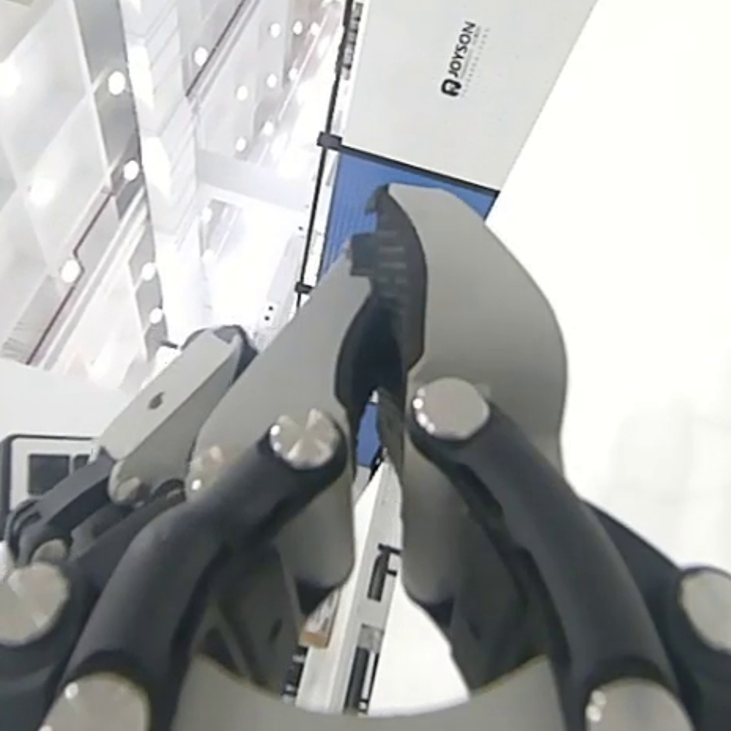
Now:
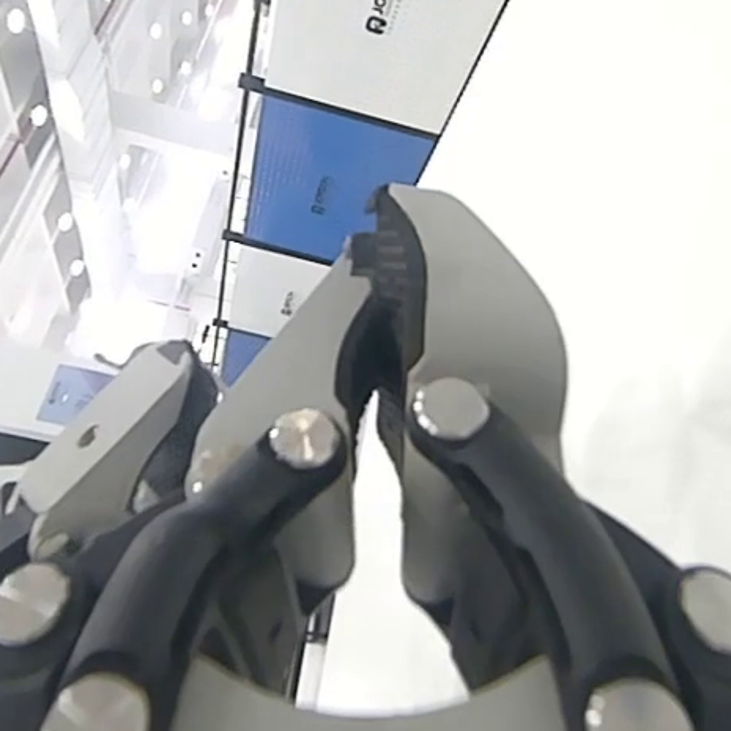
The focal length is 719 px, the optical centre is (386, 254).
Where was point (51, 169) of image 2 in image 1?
[138, 221]
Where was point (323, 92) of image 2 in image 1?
[397, 150]
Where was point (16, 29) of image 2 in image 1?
[116, 90]
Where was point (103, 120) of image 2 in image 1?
[188, 176]
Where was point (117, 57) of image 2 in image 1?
[205, 117]
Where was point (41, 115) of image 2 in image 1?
[133, 170]
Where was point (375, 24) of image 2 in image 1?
[450, 86]
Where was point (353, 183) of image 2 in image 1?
hidden
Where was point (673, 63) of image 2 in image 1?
[696, 106]
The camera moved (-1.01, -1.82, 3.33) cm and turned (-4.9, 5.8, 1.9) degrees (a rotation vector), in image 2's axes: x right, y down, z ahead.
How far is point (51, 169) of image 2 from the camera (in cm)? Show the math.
In image 1: (138, 221)
Lens distortion: small
Without the rotation = (138, 221) rotated by (4.9, -5.8, -1.9) degrees = (49, 166)
Parallax in y = 166 - 169 = -3 px, too small to triangulate
Depth ≈ 669.1 cm
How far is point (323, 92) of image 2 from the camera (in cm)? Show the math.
In image 1: (397, 150)
Lens distortion: small
Without the rotation = (397, 150) rotated by (4.9, -5.8, -1.9) degrees = (319, 87)
Parallax in y = 87 - 92 = -5 px, too small to triangulate
Depth ≈ 310.1 cm
